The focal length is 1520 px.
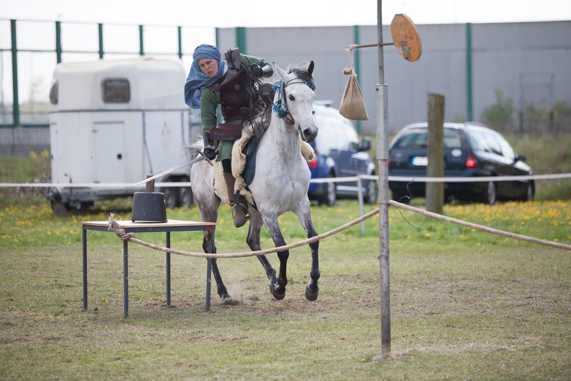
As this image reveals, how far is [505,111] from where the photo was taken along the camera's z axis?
169ft

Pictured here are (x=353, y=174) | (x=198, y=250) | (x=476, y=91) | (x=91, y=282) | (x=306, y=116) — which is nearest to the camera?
(x=306, y=116)

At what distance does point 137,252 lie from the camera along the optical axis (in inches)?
971

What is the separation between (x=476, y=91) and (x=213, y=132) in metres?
35.9

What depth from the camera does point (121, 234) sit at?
14484mm

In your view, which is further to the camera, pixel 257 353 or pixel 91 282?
pixel 91 282

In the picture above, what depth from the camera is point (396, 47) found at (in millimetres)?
11766

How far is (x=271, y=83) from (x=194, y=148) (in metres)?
2.11

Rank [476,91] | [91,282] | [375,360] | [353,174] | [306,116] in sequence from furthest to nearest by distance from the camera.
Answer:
[476,91]
[353,174]
[91,282]
[306,116]
[375,360]

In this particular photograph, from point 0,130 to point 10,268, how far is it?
2126 centimetres

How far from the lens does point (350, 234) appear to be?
1121 inches

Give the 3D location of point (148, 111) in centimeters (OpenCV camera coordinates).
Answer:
(-319, -184, 3550)

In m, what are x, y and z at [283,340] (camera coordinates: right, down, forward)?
(-0.02, 1.25, 12.68)

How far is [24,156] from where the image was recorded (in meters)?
41.5

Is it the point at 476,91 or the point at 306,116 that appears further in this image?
the point at 476,91

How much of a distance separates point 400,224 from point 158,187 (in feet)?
25.4

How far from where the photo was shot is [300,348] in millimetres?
12094

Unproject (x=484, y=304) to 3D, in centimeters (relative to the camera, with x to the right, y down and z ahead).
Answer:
(204, 116, 1556)

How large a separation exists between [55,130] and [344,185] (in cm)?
793

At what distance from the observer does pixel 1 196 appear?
3956cm

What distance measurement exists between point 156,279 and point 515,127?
3387 centimetres

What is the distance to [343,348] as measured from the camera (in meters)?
12.0

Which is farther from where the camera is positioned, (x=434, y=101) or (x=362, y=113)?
(x=434, y=101)
